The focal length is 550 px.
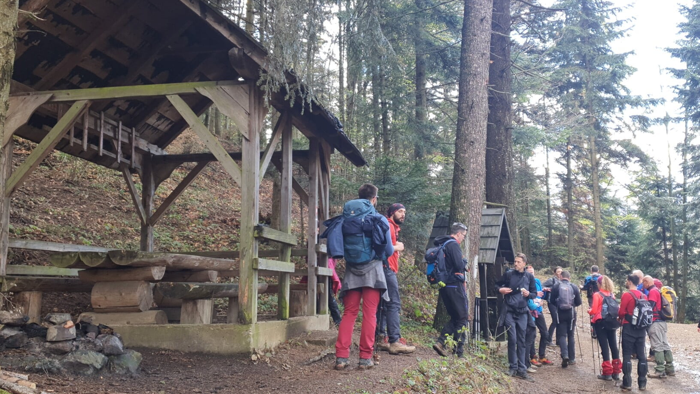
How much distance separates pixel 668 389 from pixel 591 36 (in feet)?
69.5

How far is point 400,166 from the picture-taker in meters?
12.9

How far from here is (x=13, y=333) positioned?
6086 mm

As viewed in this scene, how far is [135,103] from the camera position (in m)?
10.1

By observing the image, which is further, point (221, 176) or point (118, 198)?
point (221, 176)

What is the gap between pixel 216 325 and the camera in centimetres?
706

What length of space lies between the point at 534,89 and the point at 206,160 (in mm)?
12360

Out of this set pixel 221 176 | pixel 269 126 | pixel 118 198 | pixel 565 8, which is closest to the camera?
pixel 565 8

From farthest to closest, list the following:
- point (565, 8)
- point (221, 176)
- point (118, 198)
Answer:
point (221, 176) > point (118, 198) > point (565, 8)

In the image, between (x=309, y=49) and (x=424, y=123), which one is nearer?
(x=309, y=49)

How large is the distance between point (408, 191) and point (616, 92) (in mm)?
19552

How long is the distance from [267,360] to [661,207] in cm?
2644

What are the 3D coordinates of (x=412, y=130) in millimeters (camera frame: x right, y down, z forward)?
(1849, -1969, 16120)

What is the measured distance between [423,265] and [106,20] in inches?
368

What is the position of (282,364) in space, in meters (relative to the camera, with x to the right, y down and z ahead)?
(-0.83, 2.05, 6.77)

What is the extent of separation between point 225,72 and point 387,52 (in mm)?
3110

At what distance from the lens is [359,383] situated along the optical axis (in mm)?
5636

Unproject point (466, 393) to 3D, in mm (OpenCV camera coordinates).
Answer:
(1354, 2282, 6258)

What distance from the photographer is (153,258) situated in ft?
22.1

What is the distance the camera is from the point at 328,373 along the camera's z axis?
6162 mm

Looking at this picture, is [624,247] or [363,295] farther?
[624,247]

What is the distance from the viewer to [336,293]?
11.2 metres

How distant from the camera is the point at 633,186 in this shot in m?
27.8
